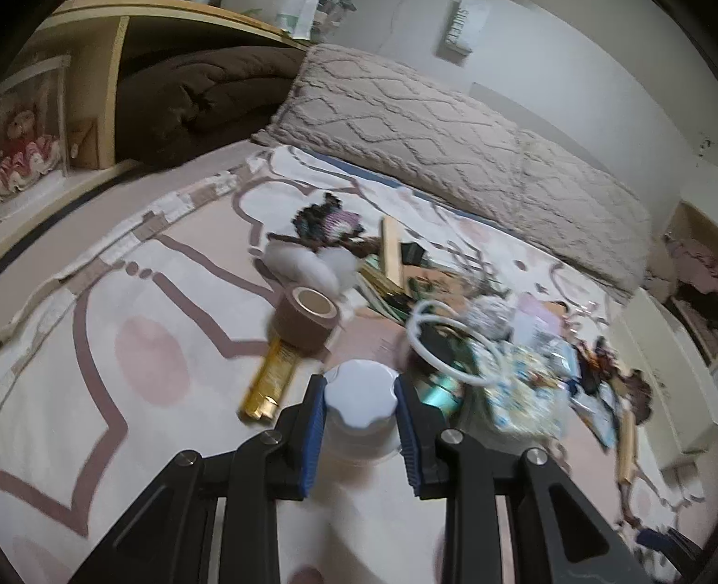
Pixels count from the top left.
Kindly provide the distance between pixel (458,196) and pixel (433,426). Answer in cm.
62.9 centimeters.
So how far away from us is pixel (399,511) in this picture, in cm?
12.0 centimeters.
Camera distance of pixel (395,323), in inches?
8.6 inches.
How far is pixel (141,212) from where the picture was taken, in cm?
19.4 centimeters.
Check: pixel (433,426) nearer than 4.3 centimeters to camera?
No.
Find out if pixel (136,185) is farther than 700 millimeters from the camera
No.
